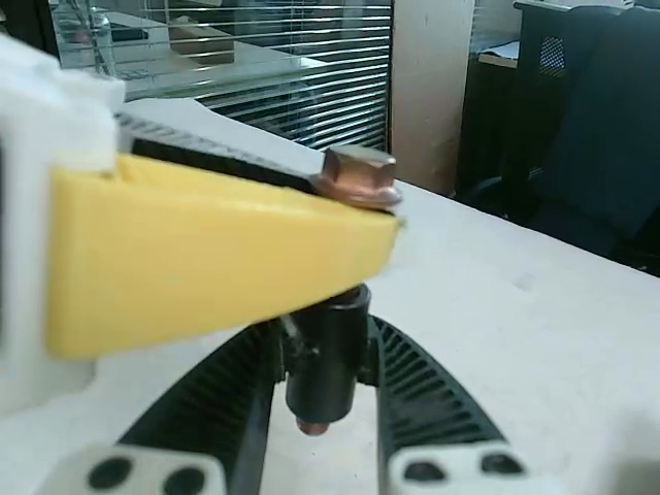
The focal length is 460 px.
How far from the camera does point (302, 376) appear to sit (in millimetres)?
117

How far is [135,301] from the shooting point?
0.211 ft

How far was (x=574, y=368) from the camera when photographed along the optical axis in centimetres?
31.3

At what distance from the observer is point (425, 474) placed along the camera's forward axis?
7.4 centimetres

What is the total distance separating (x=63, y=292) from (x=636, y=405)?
33.3 cm

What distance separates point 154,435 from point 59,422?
0.193 m

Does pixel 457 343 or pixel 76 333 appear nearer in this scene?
pixel 76 333

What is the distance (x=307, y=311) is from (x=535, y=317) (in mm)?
296

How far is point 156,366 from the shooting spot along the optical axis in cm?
26.9

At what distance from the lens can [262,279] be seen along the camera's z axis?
3.13 inches

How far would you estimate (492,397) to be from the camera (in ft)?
0.924

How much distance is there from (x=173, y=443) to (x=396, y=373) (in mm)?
48

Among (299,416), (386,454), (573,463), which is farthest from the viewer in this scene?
(573,463)

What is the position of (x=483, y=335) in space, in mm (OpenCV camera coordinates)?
(102, 62, 329)

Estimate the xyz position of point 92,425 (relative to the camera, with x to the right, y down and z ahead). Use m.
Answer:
(-0.123, 0.089, 0.234)

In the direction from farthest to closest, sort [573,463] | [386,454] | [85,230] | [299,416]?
1. [573,463]
2. [299,416]
3. [386,454]
4. [85,230]

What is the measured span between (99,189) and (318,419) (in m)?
0.085

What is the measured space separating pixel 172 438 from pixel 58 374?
0.086ft

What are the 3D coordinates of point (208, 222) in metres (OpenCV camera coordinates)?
(-0.019, -0.004, 0.070)

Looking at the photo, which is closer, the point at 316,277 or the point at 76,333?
the point at 76,333

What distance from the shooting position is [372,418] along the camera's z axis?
26.0 cm

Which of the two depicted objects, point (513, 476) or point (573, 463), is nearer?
point (513, 476)

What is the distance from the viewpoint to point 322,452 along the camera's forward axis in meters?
0.238
